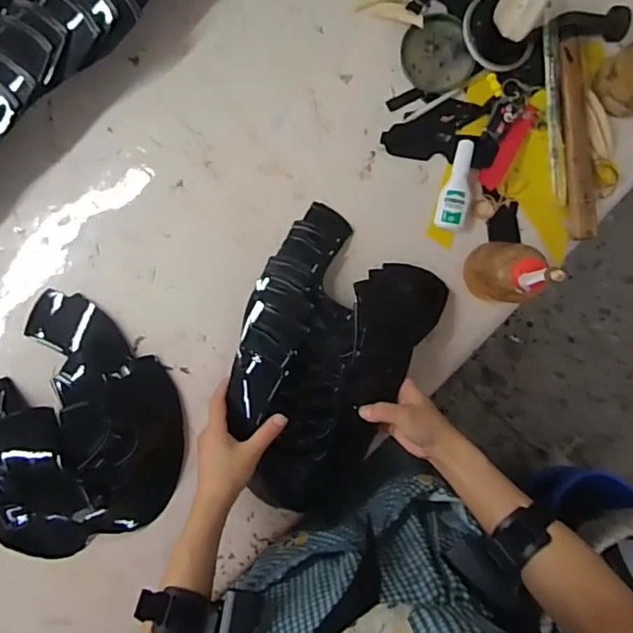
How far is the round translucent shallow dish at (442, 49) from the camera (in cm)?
56.0
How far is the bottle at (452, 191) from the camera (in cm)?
56.8
